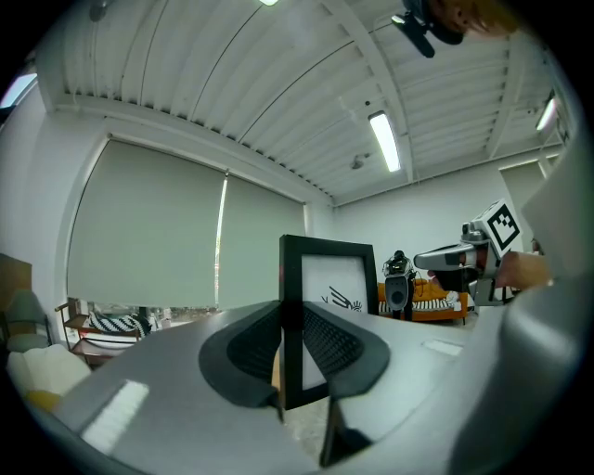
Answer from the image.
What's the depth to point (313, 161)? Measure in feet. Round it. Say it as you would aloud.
Eight feet
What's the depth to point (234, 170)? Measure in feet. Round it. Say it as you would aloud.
Six feet
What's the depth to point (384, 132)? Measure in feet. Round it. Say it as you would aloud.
Four feet
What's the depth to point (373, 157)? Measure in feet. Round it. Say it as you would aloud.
Seven feet
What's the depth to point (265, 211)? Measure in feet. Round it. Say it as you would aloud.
Eight feet
